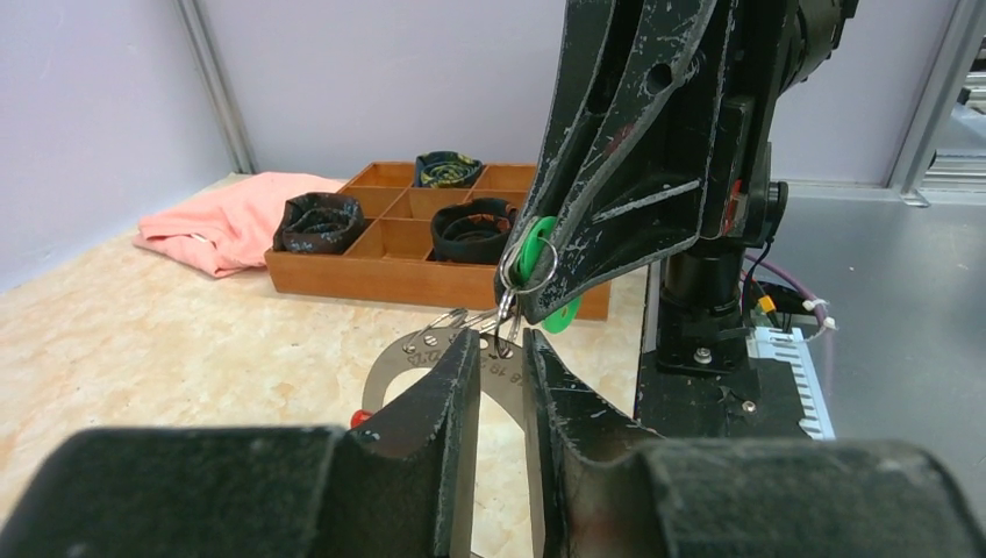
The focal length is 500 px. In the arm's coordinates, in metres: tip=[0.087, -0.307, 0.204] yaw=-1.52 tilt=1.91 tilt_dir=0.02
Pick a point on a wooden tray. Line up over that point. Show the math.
Wooden tray: pixel (385, 272)
Where the gripper would land: (502, 357)
Error right in the image ≈ -0.124 m
Error up in the image ≈ 0.303 m
Image right, in the arm's axes = (cos(yaw), sin(yaw)) = (cos(-1.52), sin(-1.52)) = (0.051, -0.999)
Image up, in the arm's axes = (-sin(yaw), cos(yaw)) = (0.999, 0.051)
Move = error right × image right + error up × image up = -0.124 × (0.051, -0.999) + 0.303 × (0.999, 0.051) = (0.296, 0.139) m
Goal = tip + move = (0.087, -0.307) + (0.296, 0.139) = (0.383, -0.168) m
Length of the move = √(0.296² + 0.139²) = 0.327 m
Already lined up (within 0.02 m)? 0.327 ≥ 0.02, so no
